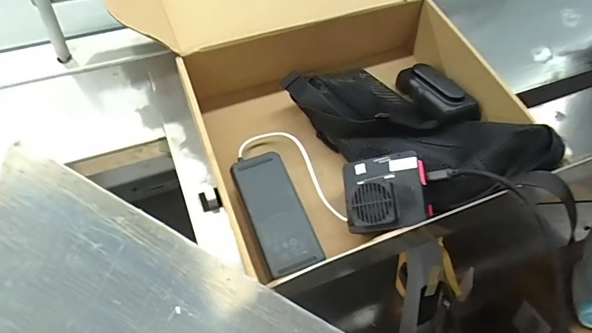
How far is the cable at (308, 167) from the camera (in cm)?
41.6
